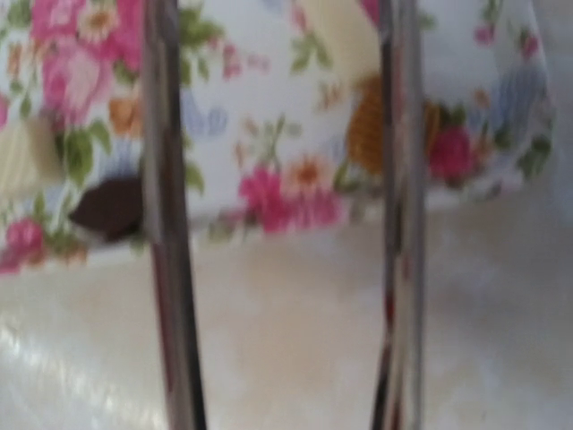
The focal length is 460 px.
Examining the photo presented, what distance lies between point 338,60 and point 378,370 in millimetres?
105

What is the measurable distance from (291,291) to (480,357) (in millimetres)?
71

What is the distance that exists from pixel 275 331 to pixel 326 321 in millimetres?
18

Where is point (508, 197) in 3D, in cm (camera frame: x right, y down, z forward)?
(7.7, -0.6, 14.7)

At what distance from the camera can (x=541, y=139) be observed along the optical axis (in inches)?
5.13

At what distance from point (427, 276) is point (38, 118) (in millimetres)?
151

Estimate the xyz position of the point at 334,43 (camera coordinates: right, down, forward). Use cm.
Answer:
(1.7, -5.5, 14.0)

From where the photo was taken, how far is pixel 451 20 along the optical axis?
141 mm

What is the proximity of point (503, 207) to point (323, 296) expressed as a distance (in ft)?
0.227

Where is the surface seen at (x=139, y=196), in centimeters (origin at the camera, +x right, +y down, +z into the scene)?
(-4.8, -0.6, 14.8)

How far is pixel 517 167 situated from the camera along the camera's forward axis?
0.133m

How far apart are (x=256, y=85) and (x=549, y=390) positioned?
151 mm

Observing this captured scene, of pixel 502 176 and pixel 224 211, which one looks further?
pixel 224 211

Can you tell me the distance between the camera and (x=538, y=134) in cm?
13.1

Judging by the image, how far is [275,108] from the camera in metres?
0.152

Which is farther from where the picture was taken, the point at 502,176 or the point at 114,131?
the point at 114,131

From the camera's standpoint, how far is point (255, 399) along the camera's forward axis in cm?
15.9

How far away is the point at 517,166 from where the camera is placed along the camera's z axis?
133mm

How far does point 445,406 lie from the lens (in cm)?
15.0

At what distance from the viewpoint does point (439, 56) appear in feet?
0.468
